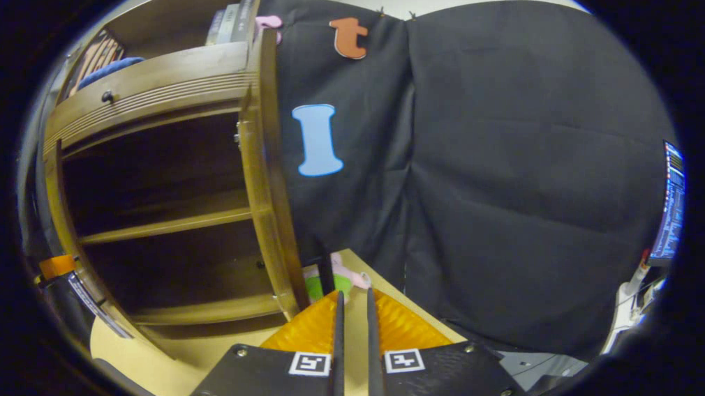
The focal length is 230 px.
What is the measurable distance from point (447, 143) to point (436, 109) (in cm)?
16.9

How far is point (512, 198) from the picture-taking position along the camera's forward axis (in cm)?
60.6

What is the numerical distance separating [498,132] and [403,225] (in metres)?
0.67

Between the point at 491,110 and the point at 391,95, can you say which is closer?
the point at 491,110

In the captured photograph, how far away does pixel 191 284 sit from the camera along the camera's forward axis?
451mm

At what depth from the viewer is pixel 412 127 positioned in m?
0.94

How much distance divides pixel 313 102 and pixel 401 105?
0.39 meters

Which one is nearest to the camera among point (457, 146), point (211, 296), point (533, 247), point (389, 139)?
point (211, 296)

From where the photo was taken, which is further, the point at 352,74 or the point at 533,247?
the point at 352,74

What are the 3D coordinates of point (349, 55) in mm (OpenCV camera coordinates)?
(-12, -695, 779)

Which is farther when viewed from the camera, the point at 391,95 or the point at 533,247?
the point at 391,95

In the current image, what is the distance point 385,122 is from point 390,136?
75mm

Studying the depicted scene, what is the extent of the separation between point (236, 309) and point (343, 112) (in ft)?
2.71

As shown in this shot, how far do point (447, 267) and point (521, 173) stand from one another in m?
0.57

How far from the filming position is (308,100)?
2.490 feet

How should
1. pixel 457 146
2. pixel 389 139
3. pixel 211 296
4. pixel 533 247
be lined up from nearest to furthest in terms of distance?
pixel 211 296, pixel 533 247, pixel 457 146, pixel 389 139

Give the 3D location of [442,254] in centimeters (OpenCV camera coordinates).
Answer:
(40.9, 28.7, 92.6)

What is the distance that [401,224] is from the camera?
1.08 m

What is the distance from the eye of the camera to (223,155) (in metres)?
0.53

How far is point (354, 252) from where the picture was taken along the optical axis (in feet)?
3.28

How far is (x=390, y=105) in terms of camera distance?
0.88m

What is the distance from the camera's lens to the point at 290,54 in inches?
26.24

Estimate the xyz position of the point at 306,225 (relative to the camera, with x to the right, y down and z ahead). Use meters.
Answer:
(-0.181, 0.124, 0.870)
